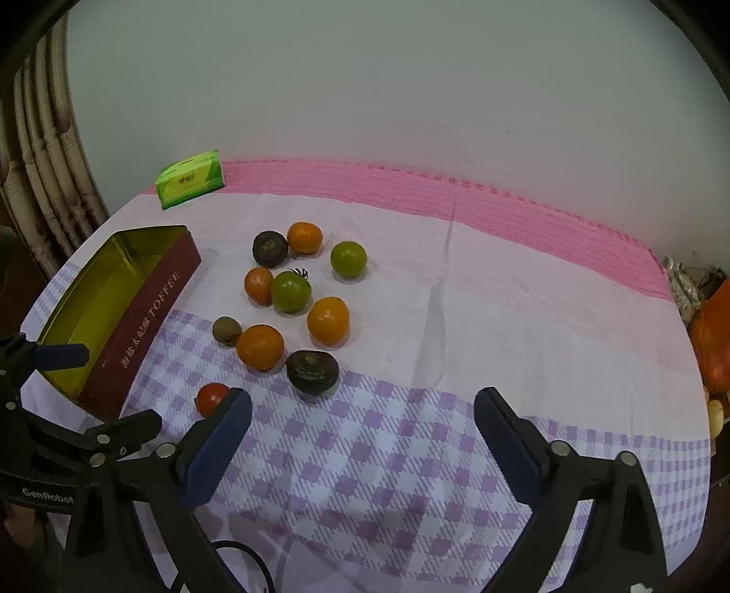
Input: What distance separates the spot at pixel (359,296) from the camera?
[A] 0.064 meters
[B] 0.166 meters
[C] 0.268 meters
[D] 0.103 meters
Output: C
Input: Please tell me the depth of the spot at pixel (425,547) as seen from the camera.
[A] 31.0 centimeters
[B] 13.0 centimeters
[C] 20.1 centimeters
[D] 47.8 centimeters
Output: B
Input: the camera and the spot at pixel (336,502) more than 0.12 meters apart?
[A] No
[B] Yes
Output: B
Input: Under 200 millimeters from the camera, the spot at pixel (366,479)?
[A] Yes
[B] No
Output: A
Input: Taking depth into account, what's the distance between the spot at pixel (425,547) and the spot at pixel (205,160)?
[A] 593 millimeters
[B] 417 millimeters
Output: A
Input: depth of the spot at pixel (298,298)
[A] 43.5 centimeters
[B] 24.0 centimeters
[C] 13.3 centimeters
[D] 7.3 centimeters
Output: B
